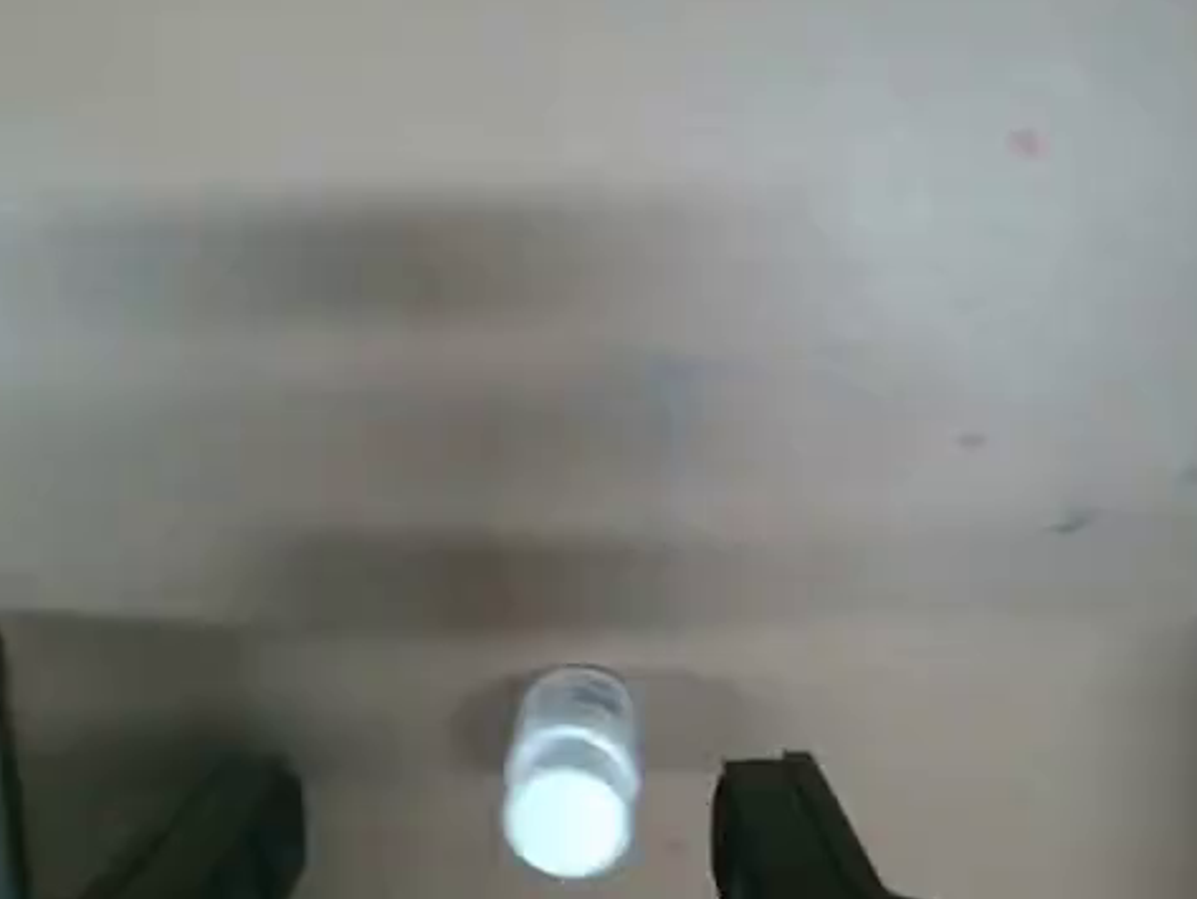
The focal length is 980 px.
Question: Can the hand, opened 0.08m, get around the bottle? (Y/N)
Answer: Y.

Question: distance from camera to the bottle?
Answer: 0.236m.

